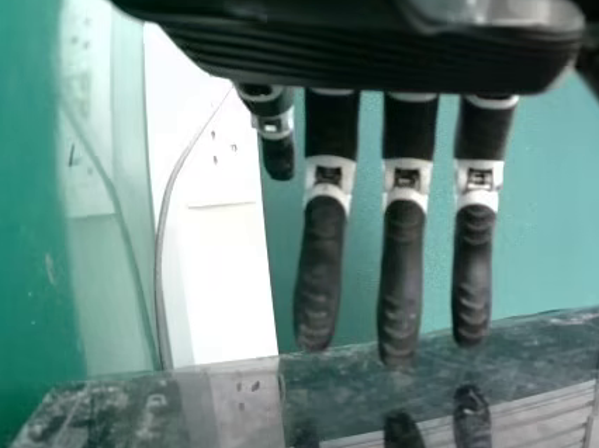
In camera coordinates, the spot at (234, 436) has a depth of 13.6cm.
The photo places the spot at (295, 375) at a depth of 17.0cm.
The distance from the camera to the spot at (151, 356) is 44.9cm.
The range from the camera to the spot at (280, 417) is 14.3cm.
In this image, the depth of the spot at (160, 392) is roughly 16.4cm.
Seen from the camera, the spot at (325, 409) lies at a depth of 14.4cm.
The photo places the spot at (516, 436) at a depth of 11.8cm.
